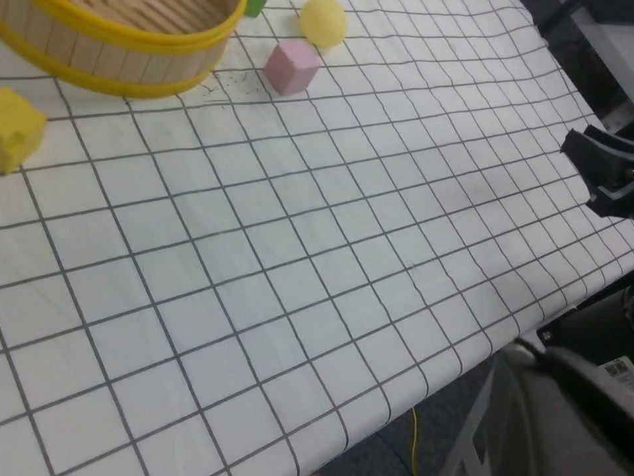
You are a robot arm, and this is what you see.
(1) nearer the camera? pixel [47, 174] or pixel [469, 162]
Return JSON.
Solution: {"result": "pixel [47, 174]"}
(2) Looking at this photo, would you say pixel [167, 57] is nearer to the camera than pixel [37, 344]? Return JSON.
Solution: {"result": false}
(3) Which sits closer to the camera, pixel [208, 326] or pixel [348, 65], in this frame? Return JSON.
Solution: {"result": "pixel [208, 326]"}
(4) Estimate the camera's range to pixel [306, 129]. (Unit: centimetres) A rough figure will do. Return JSON.
Solution: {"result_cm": 60}
